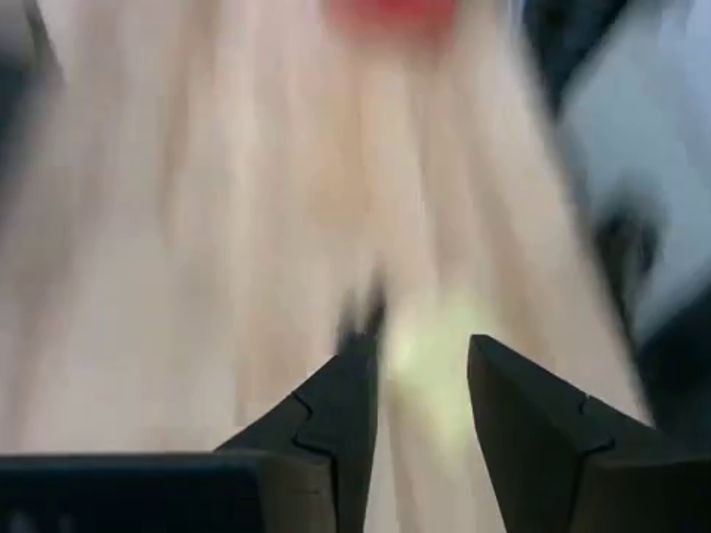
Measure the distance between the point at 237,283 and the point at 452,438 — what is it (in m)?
0.171

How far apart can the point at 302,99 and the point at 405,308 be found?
212mm

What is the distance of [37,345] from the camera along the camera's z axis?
10.83 inches

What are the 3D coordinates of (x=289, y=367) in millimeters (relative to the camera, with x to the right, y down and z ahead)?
(-41, 63, 302)

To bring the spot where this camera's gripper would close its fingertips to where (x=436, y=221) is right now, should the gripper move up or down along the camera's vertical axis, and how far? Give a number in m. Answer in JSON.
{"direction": "up", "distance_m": 0.056}

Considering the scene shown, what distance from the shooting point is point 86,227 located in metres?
0.322

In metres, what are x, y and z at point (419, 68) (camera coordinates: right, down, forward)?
(0.065, -0.198, 0.479)

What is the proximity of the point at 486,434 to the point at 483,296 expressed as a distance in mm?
268

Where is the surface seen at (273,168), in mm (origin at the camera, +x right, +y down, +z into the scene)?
(-63, -77, 379)

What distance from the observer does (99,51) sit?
0.409 meters

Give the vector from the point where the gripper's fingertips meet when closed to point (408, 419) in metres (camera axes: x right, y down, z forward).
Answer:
(0.016, 0.073, 0.181)

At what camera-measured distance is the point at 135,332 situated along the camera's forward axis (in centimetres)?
29.4

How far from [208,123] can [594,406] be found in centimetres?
38.4

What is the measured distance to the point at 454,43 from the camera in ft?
1.679

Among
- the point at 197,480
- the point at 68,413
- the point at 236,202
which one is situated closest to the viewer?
the point at 197,480

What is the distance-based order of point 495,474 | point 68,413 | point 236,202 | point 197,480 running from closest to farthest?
point 197,480
point 495,474
point 68,413
point 236,202

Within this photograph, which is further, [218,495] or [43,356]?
[43,356]

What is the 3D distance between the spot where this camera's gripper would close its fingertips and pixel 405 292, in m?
0.228

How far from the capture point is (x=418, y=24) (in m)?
0.484

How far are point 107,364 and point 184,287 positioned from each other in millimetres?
64

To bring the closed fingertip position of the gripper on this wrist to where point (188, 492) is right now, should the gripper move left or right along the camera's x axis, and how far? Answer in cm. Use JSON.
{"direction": "left", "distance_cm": 2.8}

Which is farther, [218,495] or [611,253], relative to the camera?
[611,253]

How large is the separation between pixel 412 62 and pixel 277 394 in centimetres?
35.6

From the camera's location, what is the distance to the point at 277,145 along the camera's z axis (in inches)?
15.37

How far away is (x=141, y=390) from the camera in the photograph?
0.277 m

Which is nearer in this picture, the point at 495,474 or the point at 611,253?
the point at 495,474

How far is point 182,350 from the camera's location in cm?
29.5
